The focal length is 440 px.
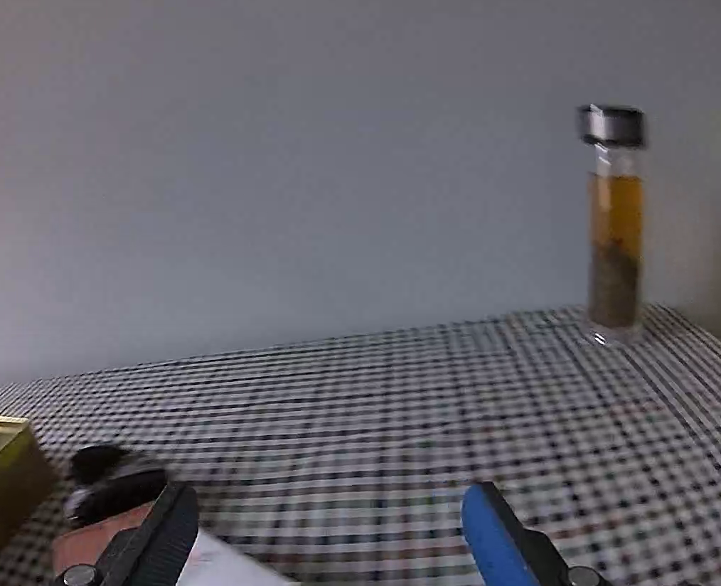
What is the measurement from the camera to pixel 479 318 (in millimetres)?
442

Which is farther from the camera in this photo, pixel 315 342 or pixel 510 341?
pixel 315 342

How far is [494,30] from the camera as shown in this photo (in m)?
0.36

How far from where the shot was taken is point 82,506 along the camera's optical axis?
185 mm

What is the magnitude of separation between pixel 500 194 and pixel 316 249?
18.8 centimetres

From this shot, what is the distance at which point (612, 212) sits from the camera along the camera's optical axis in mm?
330

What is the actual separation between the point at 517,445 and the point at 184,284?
1.155ft

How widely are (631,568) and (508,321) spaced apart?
30.1 cm

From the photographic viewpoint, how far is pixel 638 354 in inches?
12.97

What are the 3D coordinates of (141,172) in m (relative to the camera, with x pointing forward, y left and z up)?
(0.394, 0.217, 0.131)

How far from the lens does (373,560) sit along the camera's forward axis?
174mm

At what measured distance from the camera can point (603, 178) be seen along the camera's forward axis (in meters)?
0.33

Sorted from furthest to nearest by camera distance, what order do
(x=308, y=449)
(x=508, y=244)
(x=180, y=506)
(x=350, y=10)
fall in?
(x=508, y=244) > (x=350, y=10) > (x=308, y=449) > (x=180, y=506)

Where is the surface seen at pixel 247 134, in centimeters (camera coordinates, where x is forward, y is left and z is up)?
(38.9, 10.4, 15.4)

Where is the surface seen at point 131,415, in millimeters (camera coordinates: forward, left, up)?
(331, 199, -101)

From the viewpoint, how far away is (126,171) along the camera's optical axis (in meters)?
0.39

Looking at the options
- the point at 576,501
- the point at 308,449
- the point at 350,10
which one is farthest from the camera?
the point at 350,10

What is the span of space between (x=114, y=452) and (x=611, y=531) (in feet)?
0.93

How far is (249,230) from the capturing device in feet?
1.36

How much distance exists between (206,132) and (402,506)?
14.38 inches

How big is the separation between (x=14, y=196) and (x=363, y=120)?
16.06 inches

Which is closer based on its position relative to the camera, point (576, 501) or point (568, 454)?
point (576, 501)

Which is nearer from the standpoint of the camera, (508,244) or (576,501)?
(576,501)
